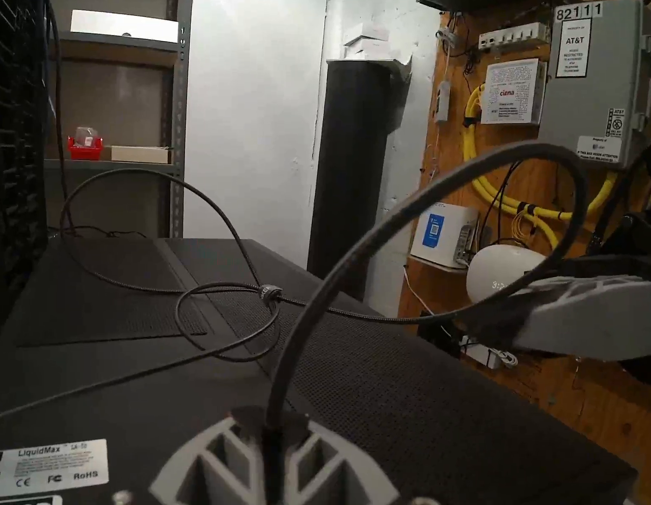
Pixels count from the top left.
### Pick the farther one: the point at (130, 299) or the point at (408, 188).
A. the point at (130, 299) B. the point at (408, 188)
B

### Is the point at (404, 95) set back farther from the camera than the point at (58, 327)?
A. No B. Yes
B

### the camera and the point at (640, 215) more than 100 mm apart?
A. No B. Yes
B

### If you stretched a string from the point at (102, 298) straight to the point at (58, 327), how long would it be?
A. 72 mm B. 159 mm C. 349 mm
A

